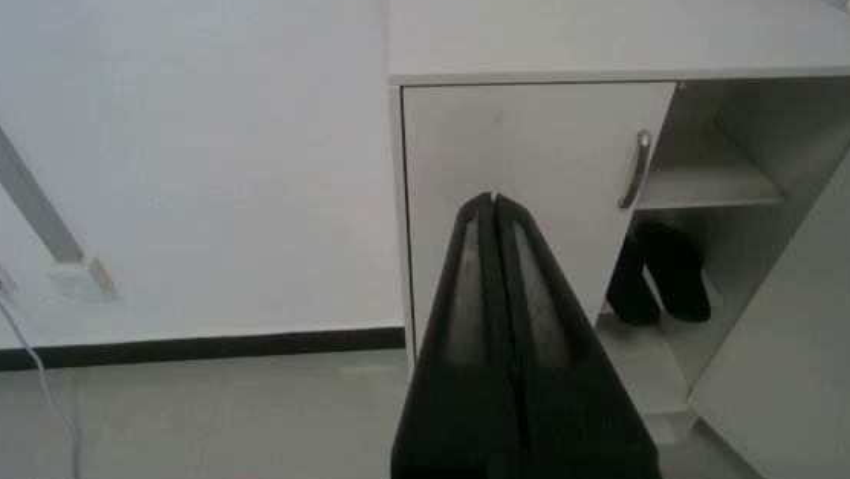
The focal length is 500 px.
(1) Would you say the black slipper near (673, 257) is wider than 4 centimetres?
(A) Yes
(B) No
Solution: A
